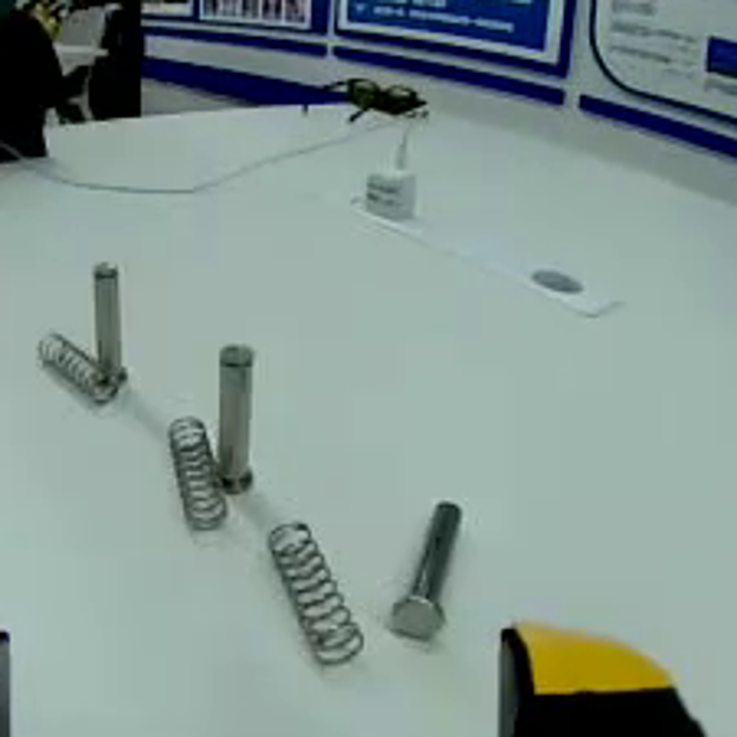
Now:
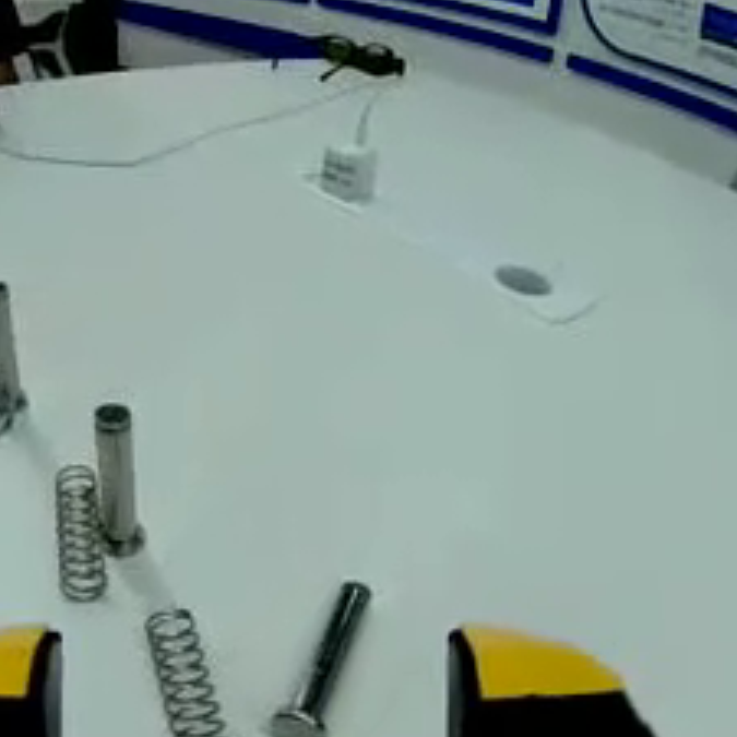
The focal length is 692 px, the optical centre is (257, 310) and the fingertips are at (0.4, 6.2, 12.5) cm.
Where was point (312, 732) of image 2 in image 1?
[431, 617]
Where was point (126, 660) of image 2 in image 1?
[250, 572]
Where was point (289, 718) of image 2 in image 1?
[411, 605]
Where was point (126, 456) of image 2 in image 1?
[247, 394]
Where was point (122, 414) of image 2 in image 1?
[246, 353]
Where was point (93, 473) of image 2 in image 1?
[206, 420]
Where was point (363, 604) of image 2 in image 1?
[455, 522]
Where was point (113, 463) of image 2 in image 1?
[236, 399]
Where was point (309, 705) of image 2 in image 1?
[425, 596]
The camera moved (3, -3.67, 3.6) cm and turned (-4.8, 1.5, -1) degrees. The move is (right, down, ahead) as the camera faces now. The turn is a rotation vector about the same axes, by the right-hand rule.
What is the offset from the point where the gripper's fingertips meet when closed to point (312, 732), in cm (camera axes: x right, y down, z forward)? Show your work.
In image 1: (431, 617)
Lens distortion: too large to triangulate
Estimated depth ≈ 16.4 cm
Right of the camera ≈ 1.5 cm
Down from the camera ≈ 11.5 cm
From the fingertips = (right, down, depth) − fingertips = (1.5, 11.5, 16.4) − (0.4, 6.2, 12.5) = (1.1, 5.3, 3.9) cm
Between the fingers? no
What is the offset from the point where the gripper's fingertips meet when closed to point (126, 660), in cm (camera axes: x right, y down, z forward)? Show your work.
In image 1: (250, 572)
Lens distortion: too large to triangulate
Estimated depth ≈ 19.0 cm
Right of the camera ≈ -4.0 cm
Down from the camera ≈ 10.7 cm
From the fingertips = (right, down, depth) − fingertips = (-4.0, 10.7, 19.0) − (0.4, 6.2, 12.5) = (-4.4, 4.5, 6.5) cm
Between the fingers? no
